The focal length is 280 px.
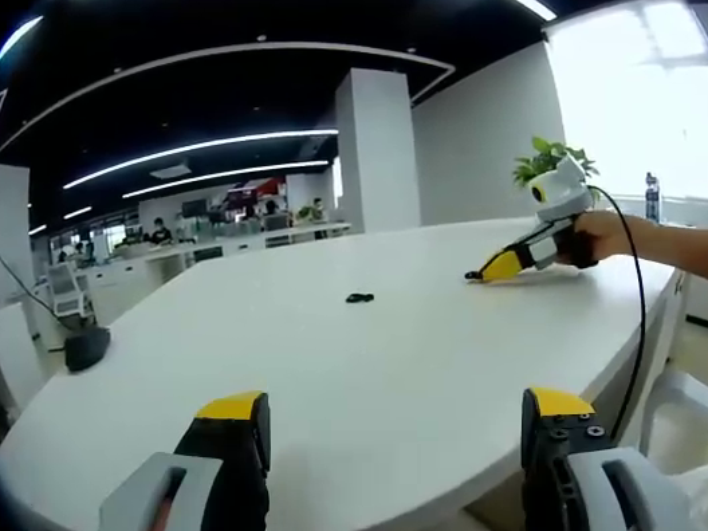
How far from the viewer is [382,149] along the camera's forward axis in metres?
2.986

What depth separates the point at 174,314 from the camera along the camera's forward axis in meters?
0.367

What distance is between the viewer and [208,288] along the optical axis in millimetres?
514

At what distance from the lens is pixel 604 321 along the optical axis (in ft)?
0.568

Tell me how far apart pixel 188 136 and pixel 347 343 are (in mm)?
5262

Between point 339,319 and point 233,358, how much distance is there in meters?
0.115

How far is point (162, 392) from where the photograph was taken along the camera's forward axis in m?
0.166

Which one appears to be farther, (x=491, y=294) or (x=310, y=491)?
(x=491, y=294)

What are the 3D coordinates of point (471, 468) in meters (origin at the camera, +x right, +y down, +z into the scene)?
(0.046, 0.085, 0.088)

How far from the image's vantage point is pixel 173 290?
539 mm

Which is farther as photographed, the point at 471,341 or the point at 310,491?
the point at 471,341

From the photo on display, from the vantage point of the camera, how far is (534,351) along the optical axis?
0.162 meters

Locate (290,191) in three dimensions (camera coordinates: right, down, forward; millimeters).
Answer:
(-1249, -1422, 5274)

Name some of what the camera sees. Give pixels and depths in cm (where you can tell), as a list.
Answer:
- potted plant (546, 164): 88.4 cm
- black cable (642, 326)

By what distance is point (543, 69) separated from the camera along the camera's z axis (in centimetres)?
179.7

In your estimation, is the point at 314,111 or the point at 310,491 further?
the point at 314,111

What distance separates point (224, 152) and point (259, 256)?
5023 mm

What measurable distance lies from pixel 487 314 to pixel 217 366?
0.246 m
